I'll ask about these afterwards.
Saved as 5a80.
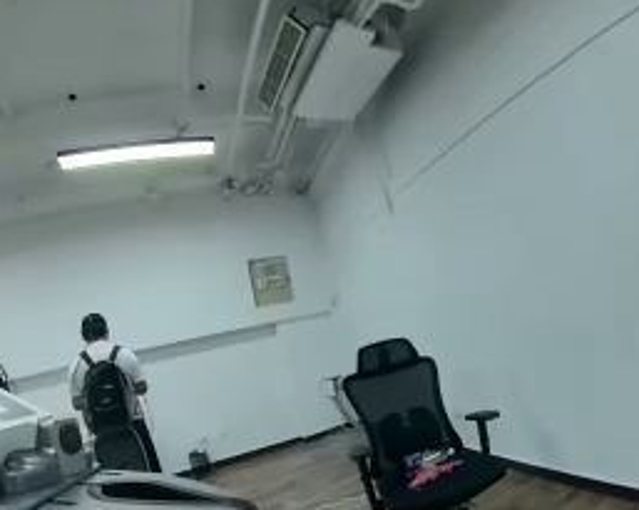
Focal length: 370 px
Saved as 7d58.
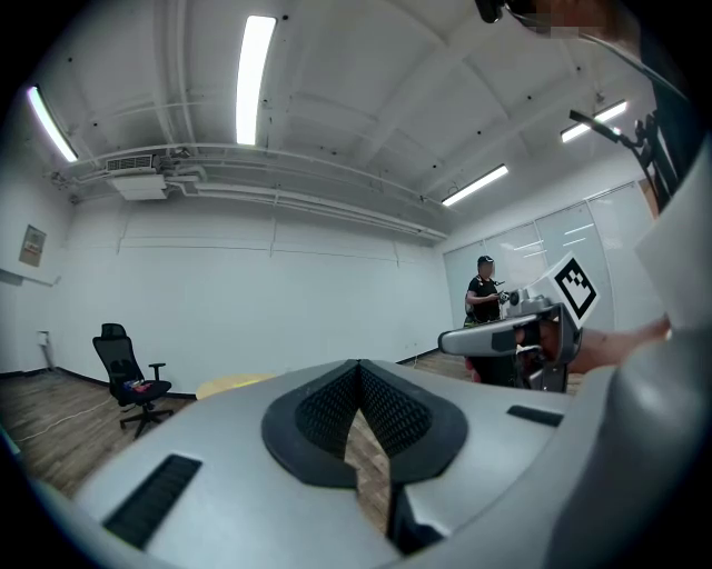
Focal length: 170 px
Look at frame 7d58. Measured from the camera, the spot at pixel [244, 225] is 227 cm away.
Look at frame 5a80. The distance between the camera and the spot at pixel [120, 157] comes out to 296 cm.
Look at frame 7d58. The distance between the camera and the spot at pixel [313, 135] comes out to 210 cm.
